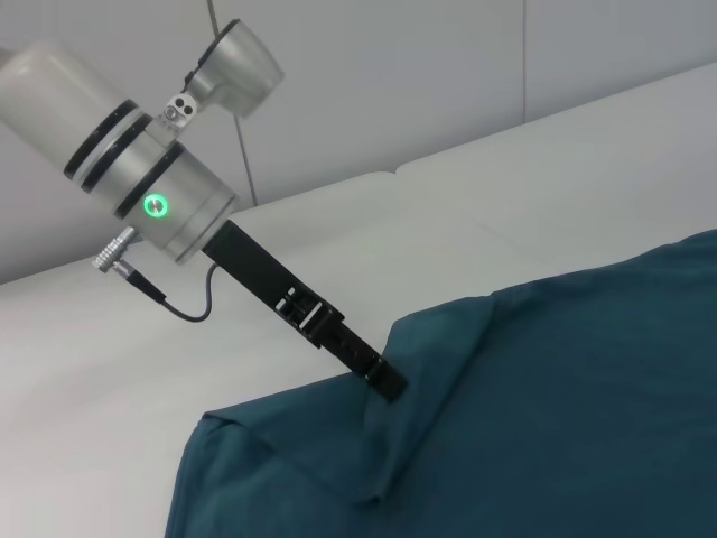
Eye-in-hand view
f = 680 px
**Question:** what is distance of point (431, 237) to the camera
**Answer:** 66.1 centimetres.

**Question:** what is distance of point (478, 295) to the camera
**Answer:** 55.8 centimetres.

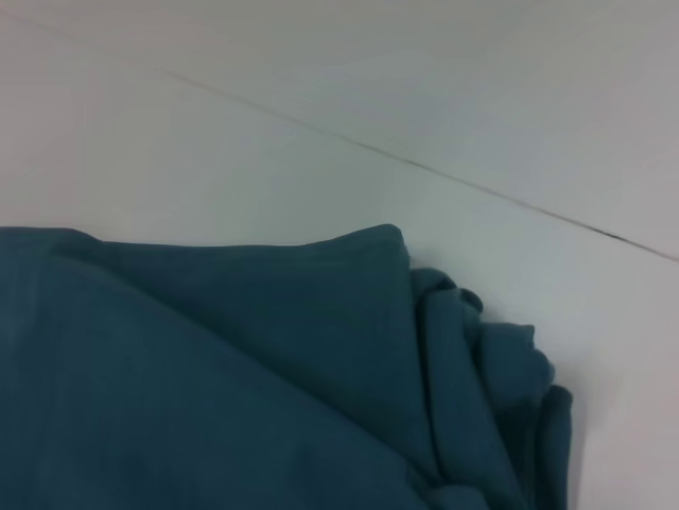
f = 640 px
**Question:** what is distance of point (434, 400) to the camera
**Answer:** 26.4 centimetres.

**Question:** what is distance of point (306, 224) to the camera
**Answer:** 33.6 centimetres.

